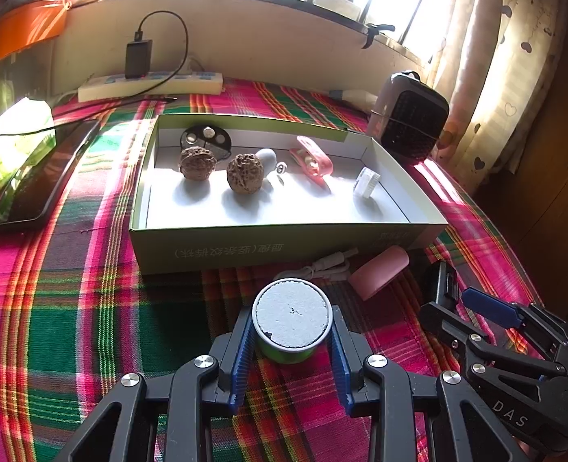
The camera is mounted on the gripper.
[request] Give the depth of the small green tin located at (290, 341) relative to the camera.
[A] 0.03 m
[B] 0.05 m
[C] 0.09 m
[reply] C
[request] Give the depth of the open box located at (274, 246) relative to the camera.
[A] 0.14 m
[B] 0.08 m
[C] 0.24 m
[D] 0.05 m
[reply] A
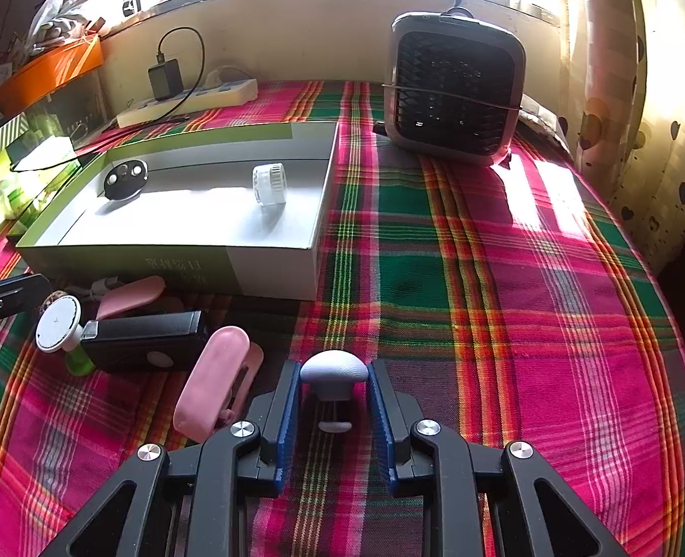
[request] Give the depth of the pink plastic clip located at (214, 382) relative to the camera.
[A] 0.10 m
[B] 0.22 m
[C] 0.05 m
[D] 0.46 m
[reply] A
[request] Give the depth of the plaid cloth located at (508, 306) relative to the camera.
[A] 0.50 m
[B] 0.15 m
[C] 0.08 m
[D] 0.28 m
[reply] B
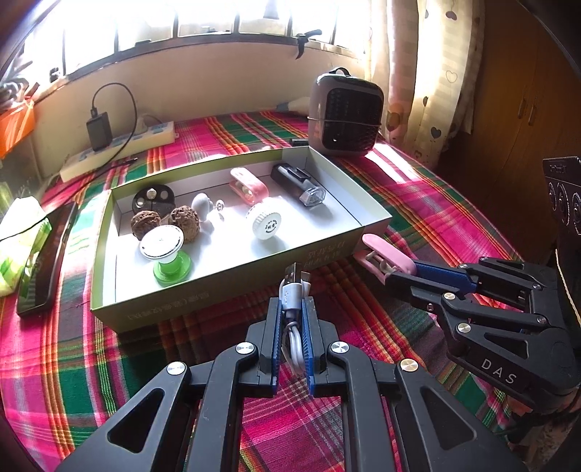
[request] Give the depth of the surface at (437, 253) relative to the camera.
[A] 0.11 m
[B] 0.21 m
[C] 0.42 m
[reply] B
[request] Give the depth of the surface at (311, 207) relative to the camera.
[A] 0.23 m
[B] 0.15 m
[C] 0.37 m
[D] 0.58 m
[reply] A
